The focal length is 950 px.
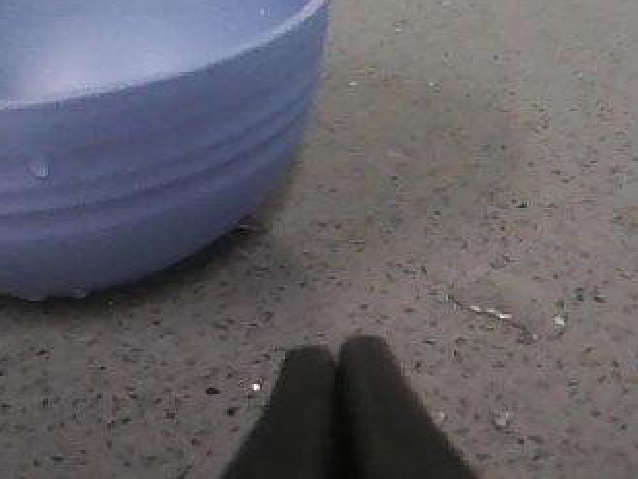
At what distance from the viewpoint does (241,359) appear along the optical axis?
0.759 ft

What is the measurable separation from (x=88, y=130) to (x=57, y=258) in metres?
0.04

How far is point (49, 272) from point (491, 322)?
10.7cm

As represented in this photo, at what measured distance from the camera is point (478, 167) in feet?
1.00

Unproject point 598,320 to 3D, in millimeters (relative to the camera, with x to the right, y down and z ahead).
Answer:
(69, 20, 237)

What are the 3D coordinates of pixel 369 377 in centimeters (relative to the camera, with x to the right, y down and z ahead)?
(0.5, 1.5, 10.3)

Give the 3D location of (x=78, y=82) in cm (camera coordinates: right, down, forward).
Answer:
(-8.2, -5.4, 32.4)

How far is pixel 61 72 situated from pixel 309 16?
0.14 metres

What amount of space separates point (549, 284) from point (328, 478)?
0.573 ft

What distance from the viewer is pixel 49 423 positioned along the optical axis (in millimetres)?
218

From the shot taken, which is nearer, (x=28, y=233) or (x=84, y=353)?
(x=28, y=233)

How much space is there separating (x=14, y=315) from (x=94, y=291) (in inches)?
1.03

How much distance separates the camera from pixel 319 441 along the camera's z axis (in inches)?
3.58

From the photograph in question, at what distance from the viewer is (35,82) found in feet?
1.05

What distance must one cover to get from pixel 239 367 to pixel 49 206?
0.06 metres

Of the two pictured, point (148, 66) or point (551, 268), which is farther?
point (148, 66)

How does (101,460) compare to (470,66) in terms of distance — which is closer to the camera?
(101,460)

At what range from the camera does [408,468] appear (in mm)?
86

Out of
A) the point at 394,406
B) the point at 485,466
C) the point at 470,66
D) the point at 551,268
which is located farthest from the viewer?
the point at 470,66

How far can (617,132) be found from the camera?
1.054 feet

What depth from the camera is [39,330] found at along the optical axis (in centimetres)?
24.5

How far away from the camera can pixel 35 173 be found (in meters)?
0.19

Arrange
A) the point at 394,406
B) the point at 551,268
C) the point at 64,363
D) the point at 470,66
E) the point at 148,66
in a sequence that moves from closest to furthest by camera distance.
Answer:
1. the point at 394,406
2. the point at 64,363
3. the point at 551,268
4. the point at 148,66
5. the point at 470,66
